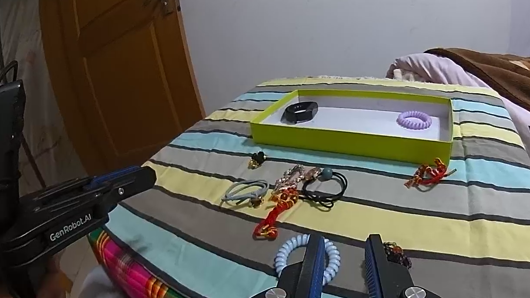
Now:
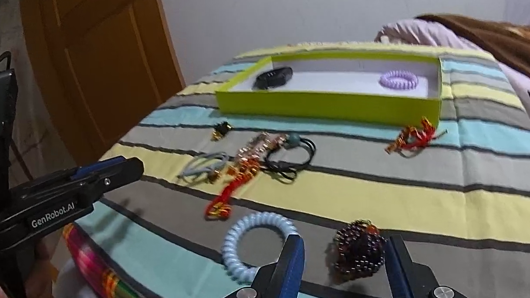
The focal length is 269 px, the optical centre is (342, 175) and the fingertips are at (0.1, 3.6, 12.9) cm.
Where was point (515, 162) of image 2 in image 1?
[512, 195]
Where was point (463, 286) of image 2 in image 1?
[467, 293]
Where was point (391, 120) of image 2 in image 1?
[408, 158]
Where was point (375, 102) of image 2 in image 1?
[394, 142]
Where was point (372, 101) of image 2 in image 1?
[391, 141]
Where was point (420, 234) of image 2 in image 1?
[433, 253]
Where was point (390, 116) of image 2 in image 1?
[408, 155]
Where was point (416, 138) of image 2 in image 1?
[431, 175]
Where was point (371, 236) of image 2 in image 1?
[399, 254]
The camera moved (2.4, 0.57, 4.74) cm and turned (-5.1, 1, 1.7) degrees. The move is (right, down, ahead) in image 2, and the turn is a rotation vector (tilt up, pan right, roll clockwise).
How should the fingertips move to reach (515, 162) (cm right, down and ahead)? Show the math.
Same point in image 1: (512, 195)
Lens distortion: too large to triangulate
Depth ~ 20.8 cm
Right of the camera ~ 15.9 cm
Down from the camera ~ -1.2 cm
Offset = (right, down, depth) - fingertips = (15.9, -1.2, 20.8) - (0.1, 3.6, 12.9) = (15.8, -4.8, 7.9) cm
Is that point where the fingertips would close? no
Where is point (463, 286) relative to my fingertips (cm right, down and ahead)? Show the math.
Same point in image 1: (467, 293)
Lens distortion: too large to triangulate
Depth ~ 13.5 cm
Right of the camera ~ 7.1 cm
Down from the camera ~ 6.4 cm
Offset = (right, down, depth) - fingertips = (7.1, 6.4, 13.5) - (0.1, 3.6, 12.9) = (7.0, 2.8, 0.6) cm
Is that point where the fingertips would close? no
